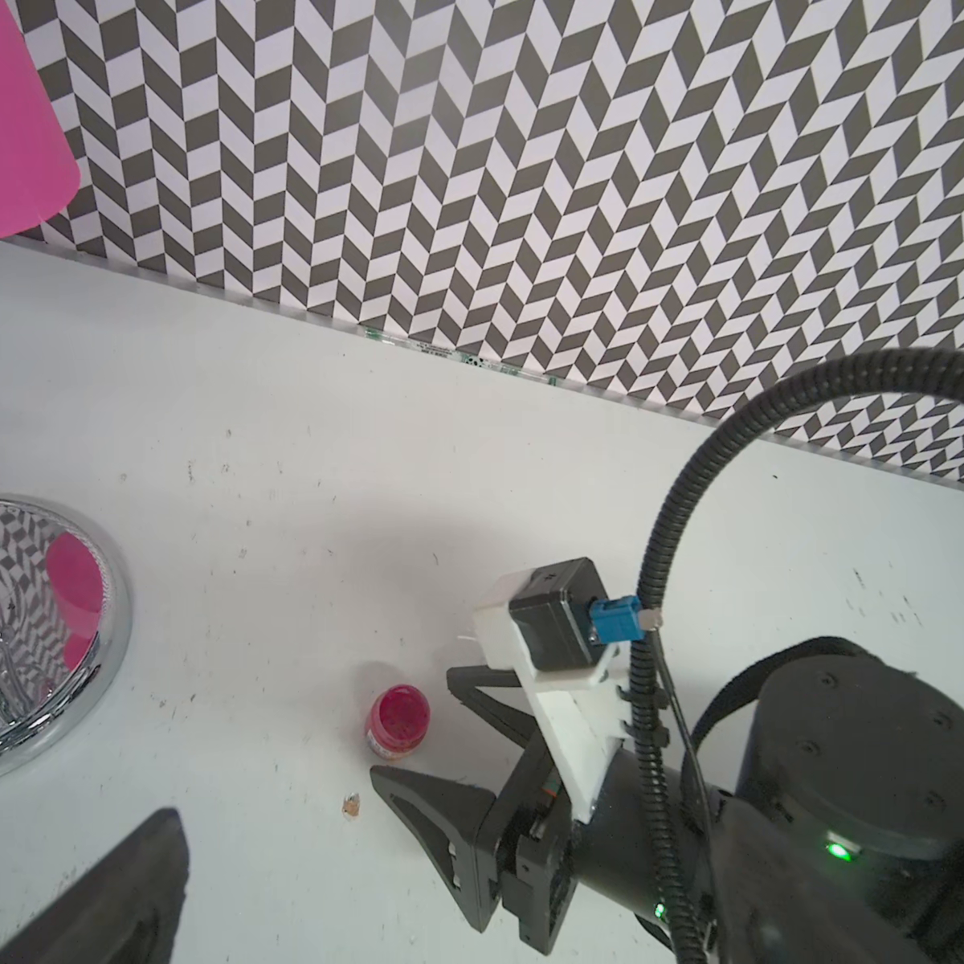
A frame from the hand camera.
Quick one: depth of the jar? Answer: 12.5 inches
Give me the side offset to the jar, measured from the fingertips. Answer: left 0.5 inches
